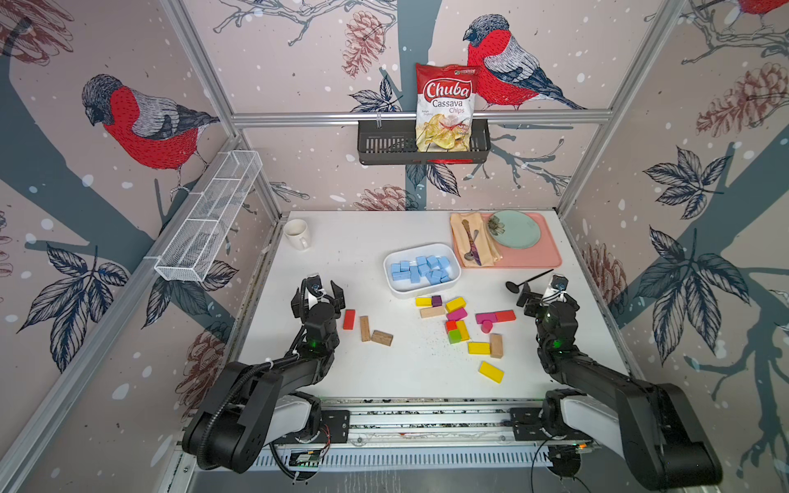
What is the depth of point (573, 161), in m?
1.090
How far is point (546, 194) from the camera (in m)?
1.210
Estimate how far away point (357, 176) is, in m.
1.151
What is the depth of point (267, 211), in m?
1.216
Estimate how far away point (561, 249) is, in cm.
110.9
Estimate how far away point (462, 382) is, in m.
0.821
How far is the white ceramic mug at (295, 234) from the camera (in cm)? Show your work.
Physical size ≈ 11.0 cm
Endpoints: (295, 218), (295, 249)
Size in pixels = 249 - 218 = 31 px
Focal length ≈ 300 px
Distance from the camera = focal length × physical size / size in pixels = 300 × 11.0 / 31 = 106.5 cm
